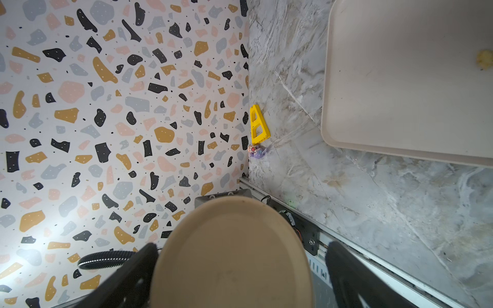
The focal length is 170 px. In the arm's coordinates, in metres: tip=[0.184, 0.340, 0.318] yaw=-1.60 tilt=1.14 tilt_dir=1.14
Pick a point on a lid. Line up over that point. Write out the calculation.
Lid: at (232, 253)
Where the gripper would land: (244, 251)
Offset right in the image ≈ 0.000 m
Offset up in the image ≈ 0.001 m
Image right, in the arm's axes = (cos(yaw), sin(yaw)) = (cos(-1.60), sin(-1.60)) = (-0.029, -1.000)
Image up, in the arm's axes = (-sin(yaw), cos(yaw)) = (1.000, -0.029)
Move = offset right * image right + offset up * image up = 0.000 * (-0.029, -1.000) + 0.001 * (1.000, -0.029) = (0.001, 0.000) m
Goal = tip + move = (0.184, 0.340) + (0.001, 0.000) = (0.185, 0.340) m
Distance to move = sqrt(0.001^2 + 0.000^2) = 0.001 m
Lined up before the move (within 0.02 m)? 0.001 < 0.02, so yes
